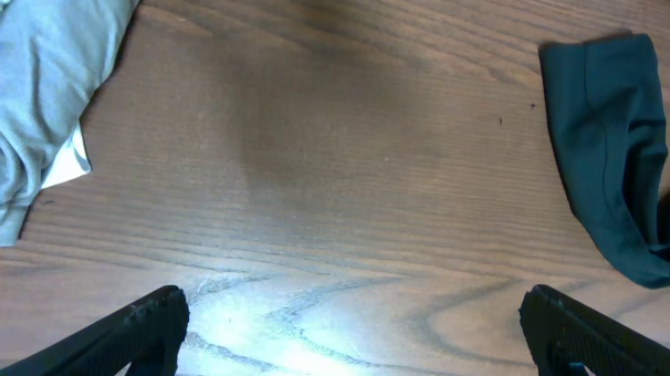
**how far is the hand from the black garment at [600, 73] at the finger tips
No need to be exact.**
Around 38 cm.

